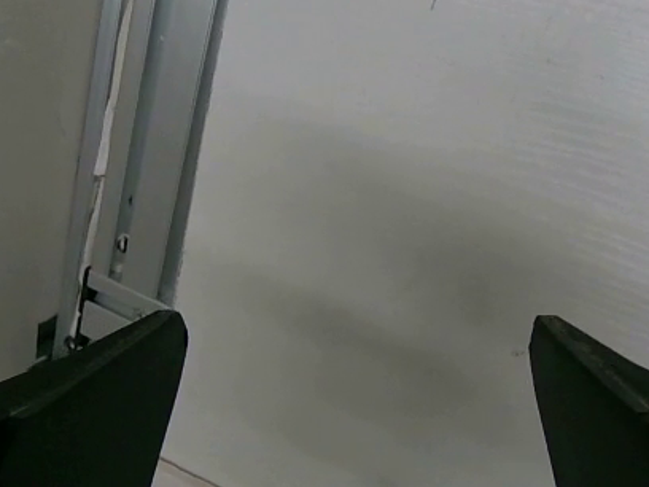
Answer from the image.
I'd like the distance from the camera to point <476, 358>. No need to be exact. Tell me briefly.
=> Point <476, 358> sits about 253 mm away.
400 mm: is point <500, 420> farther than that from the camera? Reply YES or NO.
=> NO
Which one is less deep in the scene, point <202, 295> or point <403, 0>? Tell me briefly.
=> Point <403, 0>, by the look of it.
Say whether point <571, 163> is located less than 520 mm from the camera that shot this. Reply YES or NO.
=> YES
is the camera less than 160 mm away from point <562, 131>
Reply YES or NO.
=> NO
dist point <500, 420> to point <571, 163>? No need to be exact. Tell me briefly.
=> I'd say 111 mm.
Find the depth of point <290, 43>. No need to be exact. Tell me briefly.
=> 248 mm, roughly.
